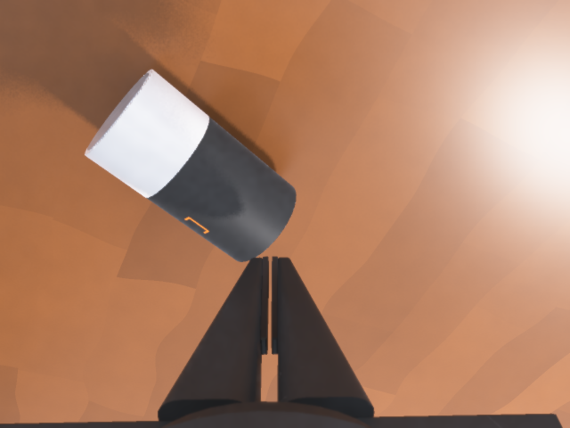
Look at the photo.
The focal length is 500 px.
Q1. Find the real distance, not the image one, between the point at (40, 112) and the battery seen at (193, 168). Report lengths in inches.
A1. 2.5in.

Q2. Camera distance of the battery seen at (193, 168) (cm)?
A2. 14.9cm.

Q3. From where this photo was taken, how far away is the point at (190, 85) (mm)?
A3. 165mm.

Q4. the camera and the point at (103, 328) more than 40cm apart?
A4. No.

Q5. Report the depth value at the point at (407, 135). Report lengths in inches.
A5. 7.0in.

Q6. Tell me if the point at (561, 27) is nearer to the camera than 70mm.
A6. No.

